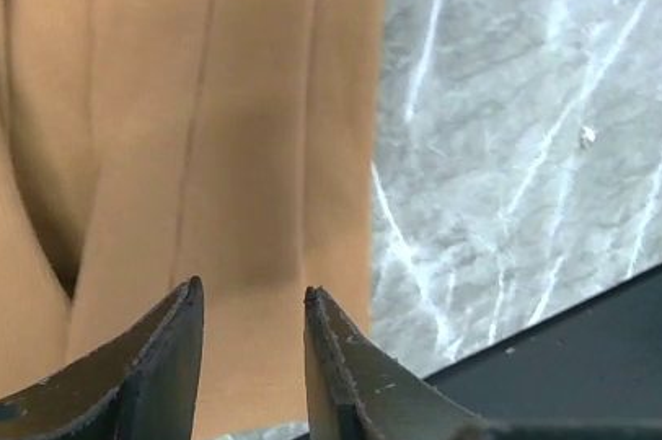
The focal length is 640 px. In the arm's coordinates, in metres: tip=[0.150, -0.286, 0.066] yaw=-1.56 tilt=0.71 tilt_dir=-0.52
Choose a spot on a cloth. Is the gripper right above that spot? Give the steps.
Cloth: pixel (69, 64)
Spot straight below the gripper: (188, 234)
Offset right in the picture ≈ -0.032 m
Offset up in the picture ≈ 0.051 m
Picture right, in the arm's axes = (cos(yaw), sin(yaw)) = (cos(-1.56), sin(-1.56)) = (0.011, -1.000)
Picture up, in the arm's axes = (-sin(yaw), cos(yaw)) = (1.000, 0.011)
Move = offset right × picture right + offset up × picture up = -0.032 × (0.011, -1.000) + 0.051 × (1.000, 0.011) = (0.051, 0.033) m
Goal = tip + move = (0.150, -0.286) + (0.051, 0.033) = (0.201, -0.253) m
Distance to move = √(0.051² + 0.033²) = 0.061 m
Lined up (within 0.02 m)? 0.061 ≥ 0.02, so no
